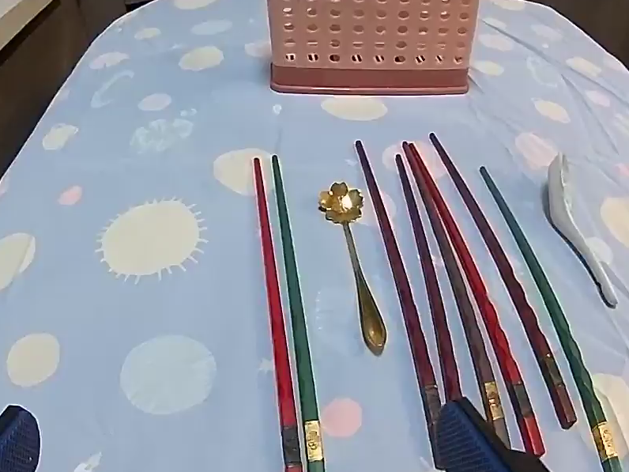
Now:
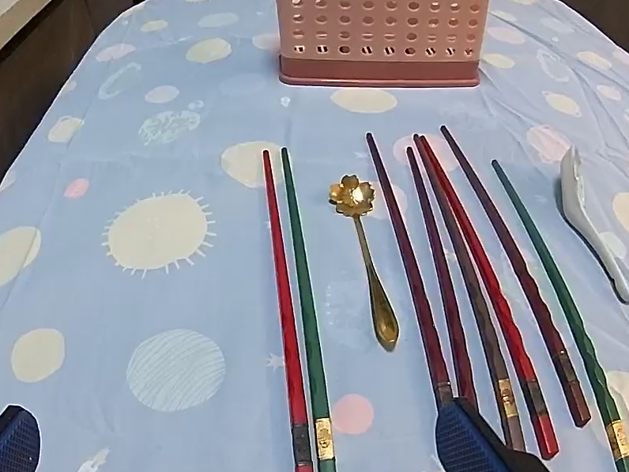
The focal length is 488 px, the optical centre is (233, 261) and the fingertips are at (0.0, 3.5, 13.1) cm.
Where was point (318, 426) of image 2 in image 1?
[308, 428]
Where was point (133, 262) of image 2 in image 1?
[126, 268]
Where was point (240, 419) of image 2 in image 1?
[232, 422]
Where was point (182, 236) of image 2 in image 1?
[174, 243]
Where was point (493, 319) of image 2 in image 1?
[480, 323]
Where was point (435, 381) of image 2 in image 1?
[422, 384]
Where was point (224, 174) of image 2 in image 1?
[216, 181]
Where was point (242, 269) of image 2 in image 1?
[234, 275]
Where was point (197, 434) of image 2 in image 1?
[189, 437]
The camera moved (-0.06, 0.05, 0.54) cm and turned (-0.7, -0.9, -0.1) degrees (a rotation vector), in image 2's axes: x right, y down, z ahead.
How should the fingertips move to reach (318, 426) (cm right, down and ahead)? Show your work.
In image 1: (308, 428)
Lens distortion: small
Without the rotation = (308, 428) rotated by (0.7, 0.9, 0.1) degrees = (315, 422)
Shift in y = 422 − 426 = -4 px, too small to triangulate
Estimated depth ≈ 20.1 cm
Right of the camera ≈ 3.7 cm
Down from the camera ≈ 7.1 cm
From the fingertips = (right, down, depth) − fingertips = (3.7, 7.1, 20.1) − (0.0, 3.5, 13.1) = (3.7, 3.6, 7.0) cm
If I closed now, would that point be between the fingertips? no
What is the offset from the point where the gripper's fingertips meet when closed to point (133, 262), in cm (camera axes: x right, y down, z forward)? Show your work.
In image 1: (126, 268)
Lens distortion: small
Without the rotation = (126, 268) rotated by (0.7, 0.9, 0.1) degrees = (134, 262)
Shift in x = 134 − 133 = 1 px, too small to triangulate
Estimated depth ≈ 28.2 cm
Right of the camera = (x − centre x) × depth ÷ focal length = (133 − 233) × 28.2 ÷ 488 = -5.8 cm
Down from the camera = (y − centre y) × depth ÷ focal length = (262 − 261) × 28.2 ÷ 488 = 0.1 cm
From the fingertips = (right, down, depth) − fingertips = (-5.8, 0.1, 28.2) − (0.0, 3.5, 13.1) = (-5.8, -3.4, 15.1) cm
If I closed now, would that point be between the fingertips? no
